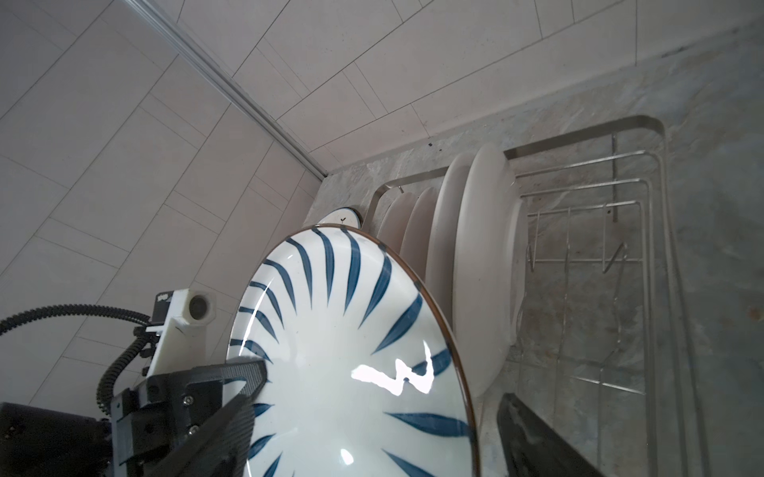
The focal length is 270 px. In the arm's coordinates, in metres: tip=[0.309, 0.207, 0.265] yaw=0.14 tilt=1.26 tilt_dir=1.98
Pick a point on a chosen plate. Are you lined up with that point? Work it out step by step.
Chosen plate: at (364, 406)
Going straight down, the gripper lands at: (427, 423)
Gap right in the picture ≈ -0.040 m
Gap up in the picture ≈ 0.013 m
Picture right, in the arm's axes = (cos(yaw), sin(yaw)) = (cos(0.14), sin(0.14)) = (0.990, 0.140)
Picture up, in the arm's axes = (-sin(yaw), cos(yaw)) = (-0.140, 0.990)
Move = gap right · picture right + gap up · picture up = -0.040 · (0.990, 0.140) + 0.013 · (-0.140, 0.990) = (-0.041, 0.007) m
Target = tip + move = (0.309, 0.207) + (-0.041, 0.007) = (0.268, 0.214) m
Distance to move = √((-0.041)² + 0.007²) = 0.042 m
Lined up (within 0.02 m)? 0.042 ≥ 0.02, so no
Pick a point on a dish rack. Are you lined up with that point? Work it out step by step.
Dish rack: at (598, 366)
Going straight down, the gripper lands at: (427, 423)
Gap right in the picture ≈ 0.071 m
Gap up in the picture ≈ 0.065 m
Picture right, in the arm's axes = (cos(yaw), sin(yaw)) = (cos(0.14), sin(0.14)) = (0.990, 0.140)
Picture up, in the arm's axes = (-sin(yaw), cos(yaw)) = (-0.140, 0.990)
Move = gap right · picture right + gap up · picture up = 0.071 · (0.990, 0.140) + 0.065 · (-0.140, 0.990) = (0.061, 0.074) m
Target = tip + move = (0.309, 0.207) + (0.061, 0.074) = (0.370, 0.281) m
Distance to move = √(0.061² + 0.074²) = 0.096 m
Lined up (within 0.02 m)? 0.096 ≥ 0.02, so no
